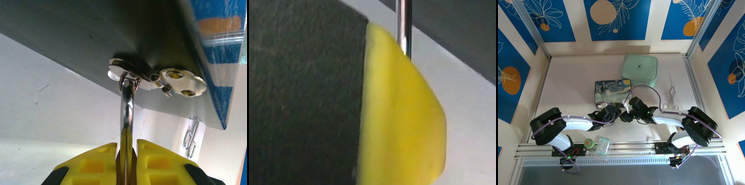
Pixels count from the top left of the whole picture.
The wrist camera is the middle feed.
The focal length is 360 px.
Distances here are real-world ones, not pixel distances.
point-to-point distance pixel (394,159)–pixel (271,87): 2.4 centimetres
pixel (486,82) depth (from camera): 14.1 centimetres
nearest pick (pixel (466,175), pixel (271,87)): Pixel (271,87)
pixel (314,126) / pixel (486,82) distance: 10.2 centimetres
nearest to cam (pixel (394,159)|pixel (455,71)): Pixel (394,159)
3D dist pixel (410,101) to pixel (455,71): 8.5 centimetres
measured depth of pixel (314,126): 5.3 centimetres
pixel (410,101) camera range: 6.5 centimetres
